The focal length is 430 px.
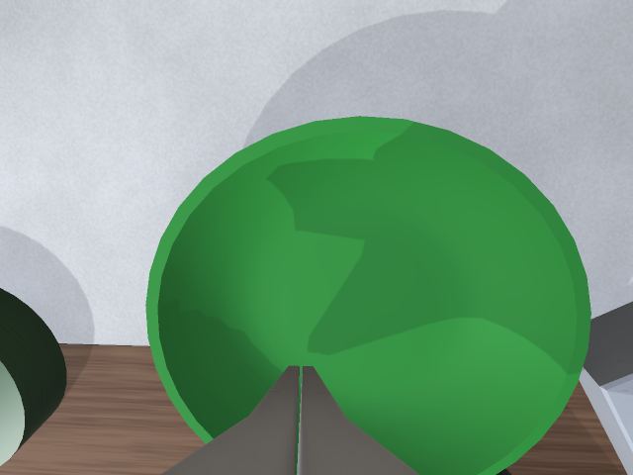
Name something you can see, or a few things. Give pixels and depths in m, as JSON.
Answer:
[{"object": "bowl", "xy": [374, 291], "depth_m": 0.118}]

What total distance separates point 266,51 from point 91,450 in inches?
5.69

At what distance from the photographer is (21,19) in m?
0.108

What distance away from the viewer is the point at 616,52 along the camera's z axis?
99mm

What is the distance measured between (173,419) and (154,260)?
0.228 feet

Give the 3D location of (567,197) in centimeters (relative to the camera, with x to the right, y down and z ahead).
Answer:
(6.4, -1.0, 11.0)

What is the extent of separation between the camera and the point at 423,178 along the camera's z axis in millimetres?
100

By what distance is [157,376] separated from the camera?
0.138m

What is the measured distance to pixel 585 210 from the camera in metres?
0.110

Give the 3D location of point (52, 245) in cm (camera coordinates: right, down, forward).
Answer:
(-7.8, 0.2, 12.7)

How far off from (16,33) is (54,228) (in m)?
0.052

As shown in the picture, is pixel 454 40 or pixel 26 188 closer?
pixel 454 40

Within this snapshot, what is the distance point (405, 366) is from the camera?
0.124 meters

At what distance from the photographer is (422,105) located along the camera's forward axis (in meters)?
0.106

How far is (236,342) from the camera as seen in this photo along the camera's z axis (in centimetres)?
12.3

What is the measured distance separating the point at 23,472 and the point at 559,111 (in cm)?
20.9
